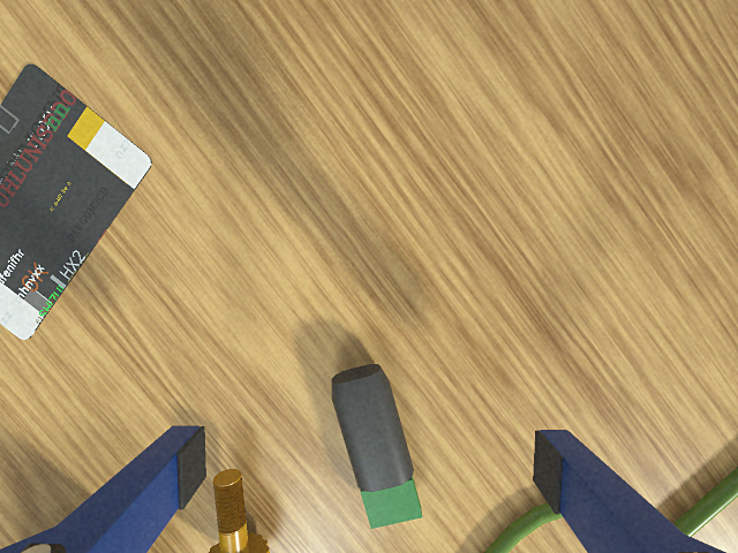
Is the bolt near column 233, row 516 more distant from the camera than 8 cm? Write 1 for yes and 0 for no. 1
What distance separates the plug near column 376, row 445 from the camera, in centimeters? 13.4 cm.
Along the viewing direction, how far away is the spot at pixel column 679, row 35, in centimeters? 12.8 cm.
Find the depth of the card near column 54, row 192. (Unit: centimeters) 14.2 cm.
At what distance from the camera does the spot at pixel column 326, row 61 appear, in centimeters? 13.3 cm.
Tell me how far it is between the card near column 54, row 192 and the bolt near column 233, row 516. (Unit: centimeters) 13.2 cm.
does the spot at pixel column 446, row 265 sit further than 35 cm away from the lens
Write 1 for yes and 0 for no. 0
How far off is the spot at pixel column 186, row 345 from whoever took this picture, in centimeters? 14.8 cm.
